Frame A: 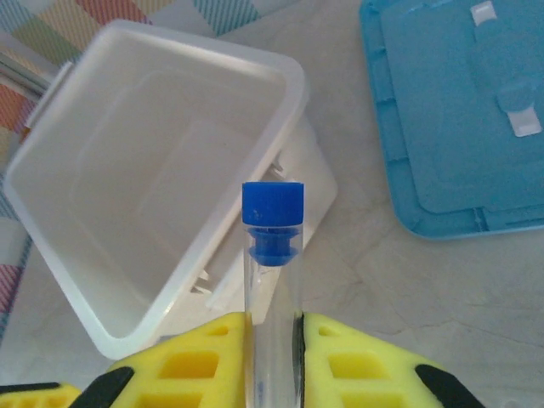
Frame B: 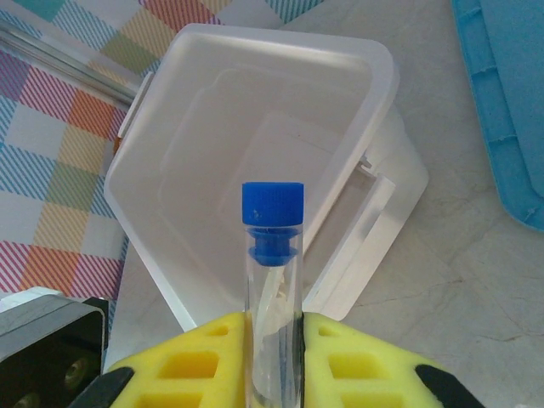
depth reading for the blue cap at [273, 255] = 3.1 in
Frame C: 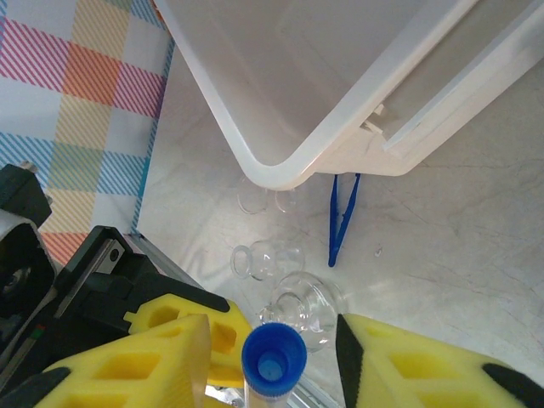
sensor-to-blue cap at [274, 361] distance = 3.5 in
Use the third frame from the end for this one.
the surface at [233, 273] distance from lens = 7.9 in
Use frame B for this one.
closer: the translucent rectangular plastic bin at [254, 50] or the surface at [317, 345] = the surface at [317, 345]
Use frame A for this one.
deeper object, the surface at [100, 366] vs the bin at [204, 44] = the surface at [100, 366]
